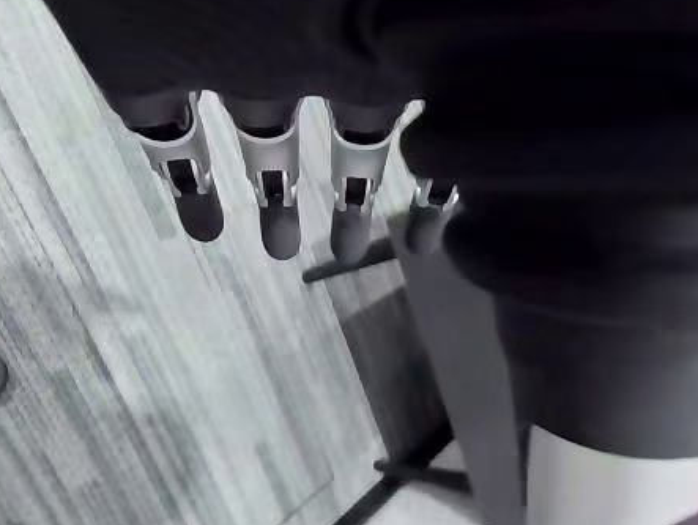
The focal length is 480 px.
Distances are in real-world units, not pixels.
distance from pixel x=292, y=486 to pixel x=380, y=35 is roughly 81.1 cm
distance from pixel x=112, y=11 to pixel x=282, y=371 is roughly 73.7 cm
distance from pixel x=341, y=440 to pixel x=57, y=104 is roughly 65.1 cm
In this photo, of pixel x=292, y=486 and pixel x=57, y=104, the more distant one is pixel x=292, y=486.
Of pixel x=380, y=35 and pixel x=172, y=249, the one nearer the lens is pixel x=380, y=35.
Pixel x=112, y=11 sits 7.6 cm from the camera.
